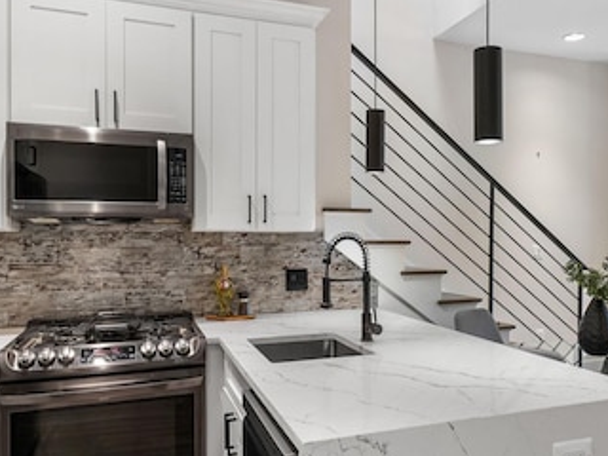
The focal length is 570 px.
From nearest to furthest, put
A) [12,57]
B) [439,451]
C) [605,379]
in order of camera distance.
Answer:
[439,451] < [605,379] < [12,57]

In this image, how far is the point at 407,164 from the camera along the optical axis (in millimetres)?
4755

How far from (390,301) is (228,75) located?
1801 millimetres

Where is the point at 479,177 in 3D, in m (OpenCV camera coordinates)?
(1.59, -0.45, 4.99)

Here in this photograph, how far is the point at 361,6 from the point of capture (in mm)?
4660

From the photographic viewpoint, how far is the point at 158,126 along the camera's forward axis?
2910 mm

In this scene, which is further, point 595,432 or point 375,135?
point 375,135

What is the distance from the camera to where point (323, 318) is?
3.12 metres

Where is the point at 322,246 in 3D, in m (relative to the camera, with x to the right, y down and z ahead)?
(0.12, 0.11, 3.44)

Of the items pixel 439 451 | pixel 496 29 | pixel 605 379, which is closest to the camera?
pixel 439 451

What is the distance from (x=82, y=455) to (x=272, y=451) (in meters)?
1.31

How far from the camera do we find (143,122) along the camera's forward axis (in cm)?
289

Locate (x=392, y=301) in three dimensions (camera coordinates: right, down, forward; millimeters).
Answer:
(613, 497, 3826)

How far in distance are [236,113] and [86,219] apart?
90 centimetres

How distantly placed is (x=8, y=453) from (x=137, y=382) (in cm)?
53

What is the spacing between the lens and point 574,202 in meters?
5.33

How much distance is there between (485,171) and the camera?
487 centimetres

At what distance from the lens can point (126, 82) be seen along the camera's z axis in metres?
2.87

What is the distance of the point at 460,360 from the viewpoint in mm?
2040

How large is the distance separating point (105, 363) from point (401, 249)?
2.06 m

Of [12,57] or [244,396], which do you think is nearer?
[244,396]

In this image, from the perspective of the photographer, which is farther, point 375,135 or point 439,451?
point 375,135

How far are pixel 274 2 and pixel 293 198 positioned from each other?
1.03m
